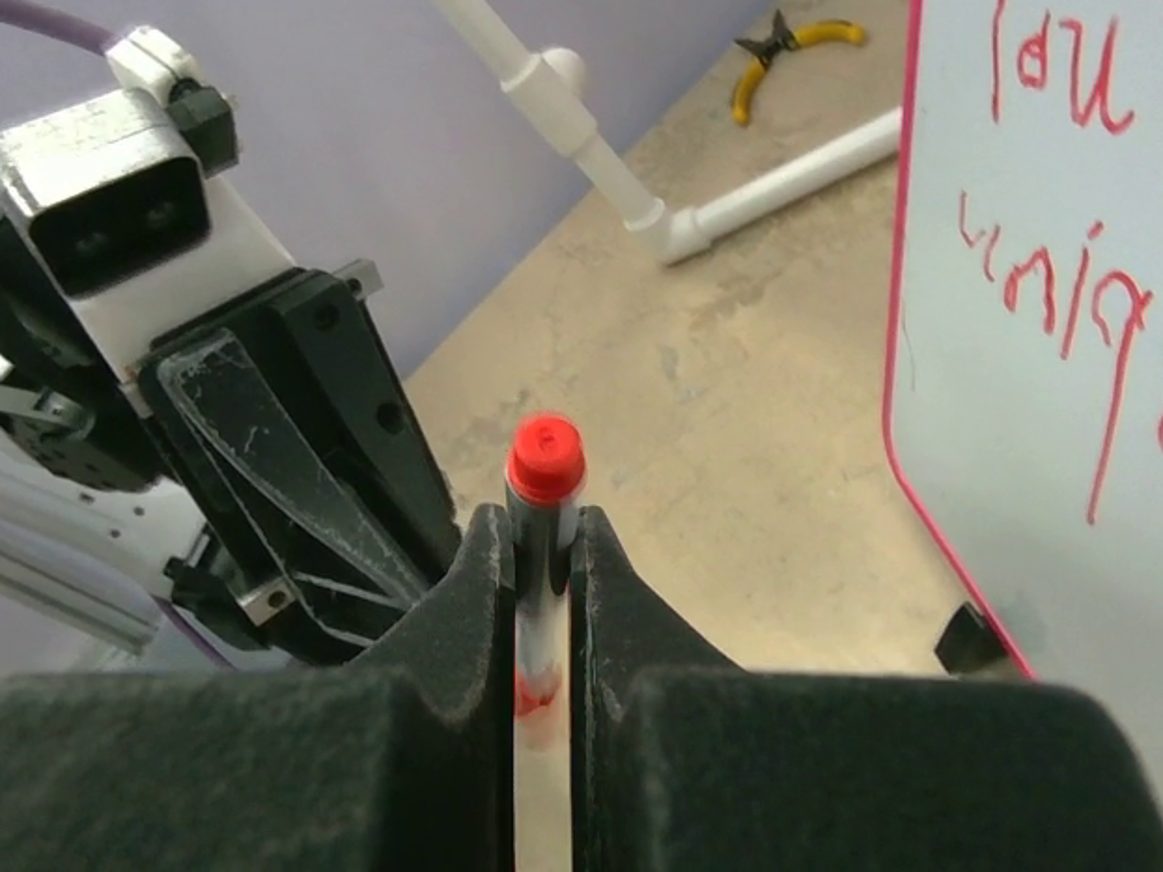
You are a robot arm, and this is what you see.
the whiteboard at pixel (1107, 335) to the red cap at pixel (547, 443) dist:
17.5 cm.
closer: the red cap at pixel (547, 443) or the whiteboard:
The red cap.
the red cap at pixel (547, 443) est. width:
1.0 cm.
